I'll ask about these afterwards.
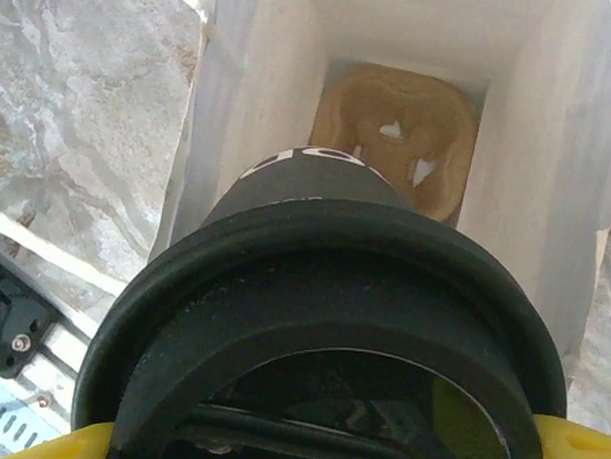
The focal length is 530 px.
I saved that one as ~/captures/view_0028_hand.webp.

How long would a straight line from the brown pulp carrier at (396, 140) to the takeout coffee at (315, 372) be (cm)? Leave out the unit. 32.9
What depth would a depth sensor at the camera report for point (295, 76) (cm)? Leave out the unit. 27.8
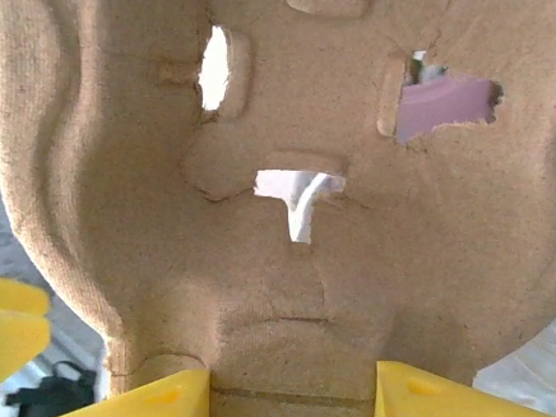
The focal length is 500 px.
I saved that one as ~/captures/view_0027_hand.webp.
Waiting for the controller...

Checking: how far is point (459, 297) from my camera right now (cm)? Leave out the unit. 9.2
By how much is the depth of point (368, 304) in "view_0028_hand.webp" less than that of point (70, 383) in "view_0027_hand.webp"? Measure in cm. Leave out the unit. 47.6
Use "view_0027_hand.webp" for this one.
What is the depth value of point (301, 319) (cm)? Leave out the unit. 9.0
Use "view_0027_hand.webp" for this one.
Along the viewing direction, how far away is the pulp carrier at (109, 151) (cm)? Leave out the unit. 8.3
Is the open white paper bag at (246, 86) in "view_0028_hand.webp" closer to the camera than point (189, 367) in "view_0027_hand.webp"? nope
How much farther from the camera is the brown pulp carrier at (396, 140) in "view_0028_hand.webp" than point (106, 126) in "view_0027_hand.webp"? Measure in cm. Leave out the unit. 30.7
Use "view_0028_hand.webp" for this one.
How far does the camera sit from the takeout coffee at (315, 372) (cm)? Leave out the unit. 7.7
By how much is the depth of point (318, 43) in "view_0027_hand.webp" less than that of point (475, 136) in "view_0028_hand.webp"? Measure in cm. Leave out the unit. 25.2
